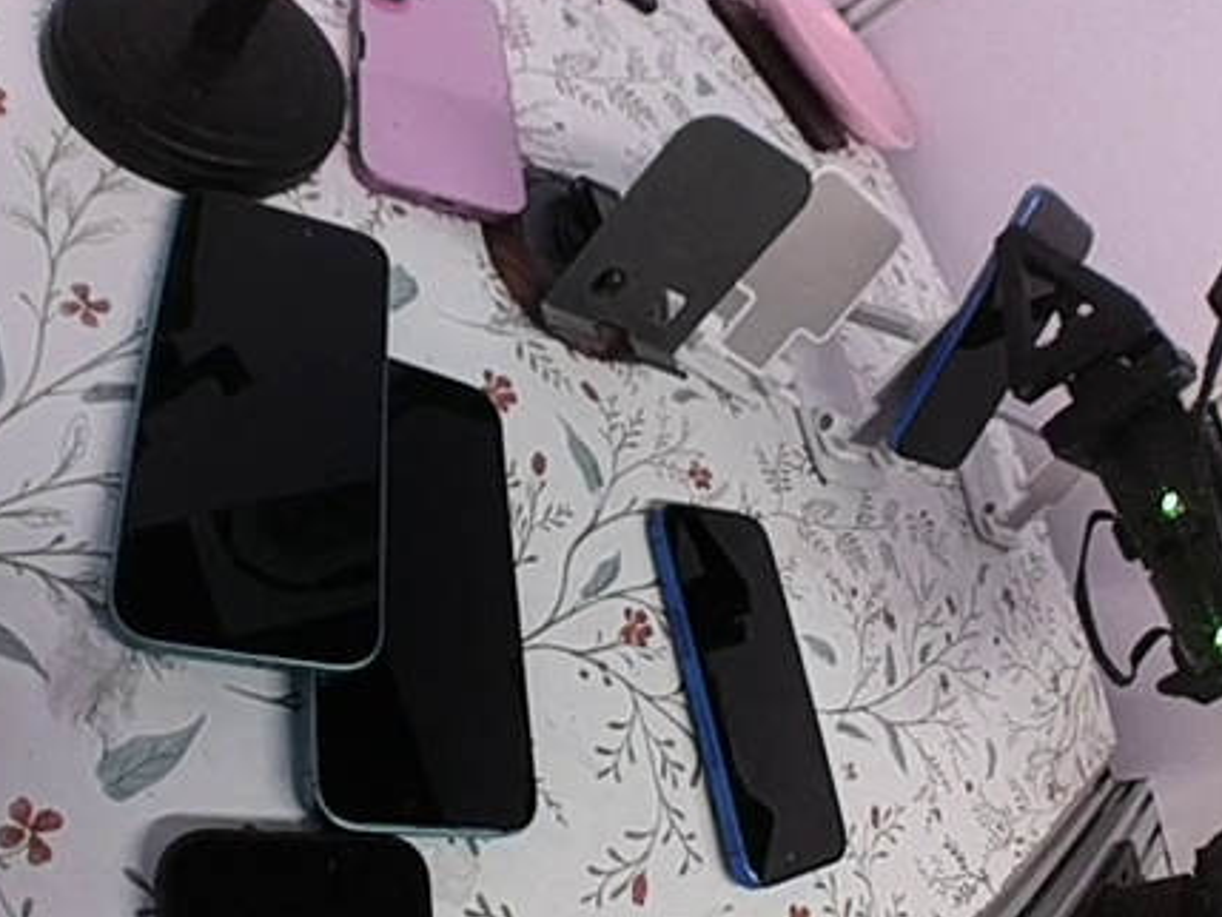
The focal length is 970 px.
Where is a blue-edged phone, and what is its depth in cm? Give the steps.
Position in the image: (770, 784)
Edge pixels: (700, 508), (794, 875)
Span in pixels = √((794 - 700)² + (875 - 508)²) = 379 px
Actual span ≈ 14.5 cm
Depth = focal length × actual span / span in pixels = 970 × 14.5 / 379 = 37.1 cm
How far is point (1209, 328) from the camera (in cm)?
62.3
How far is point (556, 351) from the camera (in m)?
0.36
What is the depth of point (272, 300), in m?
0.27
